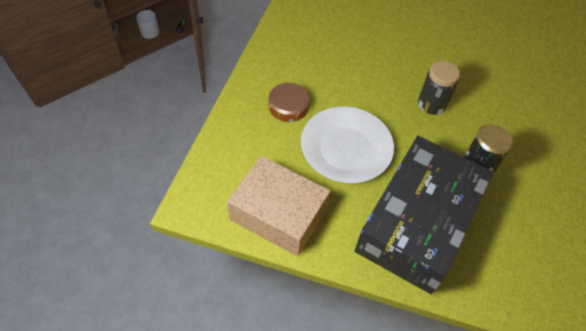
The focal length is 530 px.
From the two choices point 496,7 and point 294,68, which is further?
point 496,7

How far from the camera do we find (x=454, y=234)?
2.820 feet

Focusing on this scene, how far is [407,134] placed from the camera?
3.546 feet

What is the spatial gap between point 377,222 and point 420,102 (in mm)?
357

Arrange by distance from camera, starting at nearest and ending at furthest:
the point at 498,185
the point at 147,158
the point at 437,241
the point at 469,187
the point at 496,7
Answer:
the point at 437,241, the point at 469,187, the point at 498,185, the point at 496,7, the point at 147,158

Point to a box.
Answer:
[423, 214]

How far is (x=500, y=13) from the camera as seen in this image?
1.301m

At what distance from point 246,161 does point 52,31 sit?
137.9 centimetres

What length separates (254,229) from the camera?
0.930 m

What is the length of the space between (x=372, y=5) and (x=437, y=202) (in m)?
0.616

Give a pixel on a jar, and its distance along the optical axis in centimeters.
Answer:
[438, 88], 103.7 centimeters

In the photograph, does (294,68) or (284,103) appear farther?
(294,68)

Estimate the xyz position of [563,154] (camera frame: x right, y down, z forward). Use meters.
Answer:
(0.565, -0.022, 1.068)

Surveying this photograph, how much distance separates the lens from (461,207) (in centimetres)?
88.8

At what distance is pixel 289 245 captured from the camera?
0.904 metres

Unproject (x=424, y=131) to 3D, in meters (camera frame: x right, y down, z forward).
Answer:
(0.276, -0.071, 1.086)

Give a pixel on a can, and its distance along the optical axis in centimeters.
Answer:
(288, 102), 106.9 centimeters

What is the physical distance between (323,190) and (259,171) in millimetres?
118

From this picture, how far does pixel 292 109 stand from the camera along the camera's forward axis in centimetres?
105.9

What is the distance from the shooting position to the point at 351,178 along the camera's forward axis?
0.995 m
